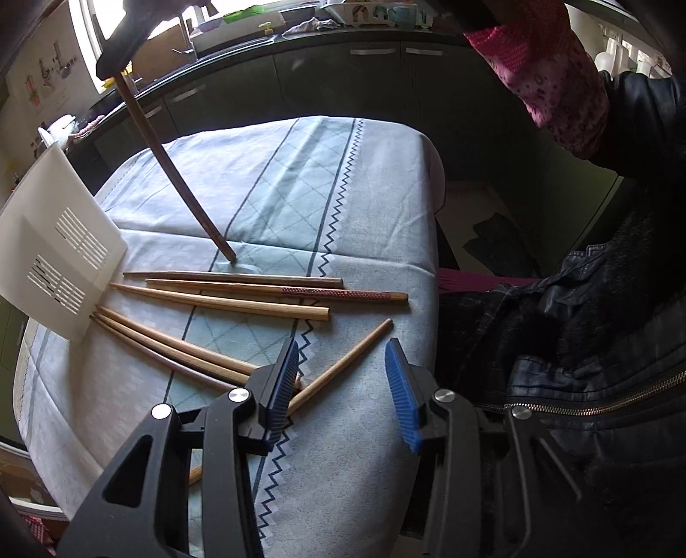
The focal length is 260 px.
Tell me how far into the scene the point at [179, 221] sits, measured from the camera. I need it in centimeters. 22.8 cm
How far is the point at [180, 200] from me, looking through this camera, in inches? 9.8 in
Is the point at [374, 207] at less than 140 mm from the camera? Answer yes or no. no
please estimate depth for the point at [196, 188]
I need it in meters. 0.256 m
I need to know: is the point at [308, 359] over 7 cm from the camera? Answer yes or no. yes
